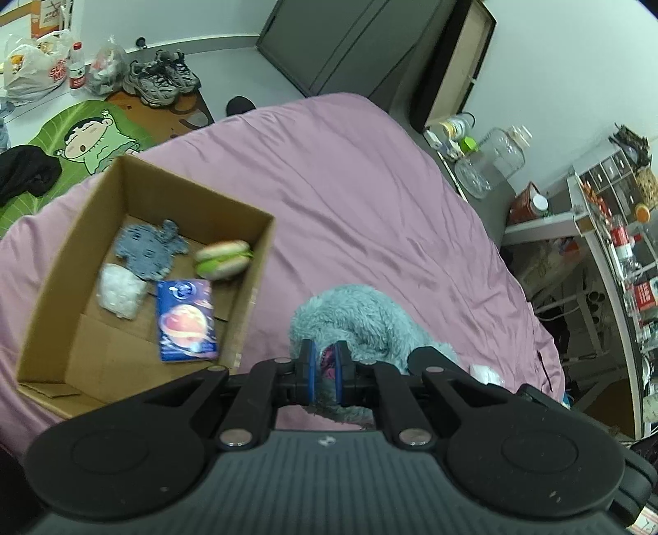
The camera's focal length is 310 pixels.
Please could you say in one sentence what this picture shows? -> The picture shows a black gripper above a bed, with a fluffy blue-green item at its fingers and an open cardboard box of small items next to it.
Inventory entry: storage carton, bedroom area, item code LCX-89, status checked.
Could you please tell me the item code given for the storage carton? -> The item code for the storage carton is LCX-89.
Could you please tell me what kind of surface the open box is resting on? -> It is resting on a bed covered with a light purple sheet.
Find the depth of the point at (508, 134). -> About 571 mm.
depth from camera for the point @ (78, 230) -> It's about 171 mm away.
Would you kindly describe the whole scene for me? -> A black gripper reaches over a bed with a light purple sheet, with a fluffy blue-green item between its fingers. Beside it is an open cardboard box holding a blue packet, a toy-like sandwich, a grey-blue item and a small white bundle. Around the bed are a pair of shoes, a green mat with a cartoon figure, a clear container and cluttered shelves.
